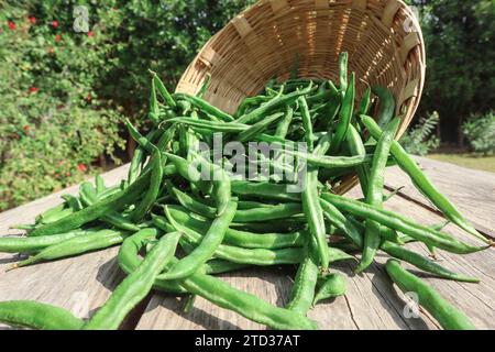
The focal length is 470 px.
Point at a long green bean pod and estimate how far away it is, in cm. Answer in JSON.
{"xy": [376, 194], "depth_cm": 34.1}
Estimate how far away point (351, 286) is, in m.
0.29
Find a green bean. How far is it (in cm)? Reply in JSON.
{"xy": [224, 295], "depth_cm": 26.5}
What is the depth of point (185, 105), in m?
0.46
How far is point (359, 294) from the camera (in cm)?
28.1
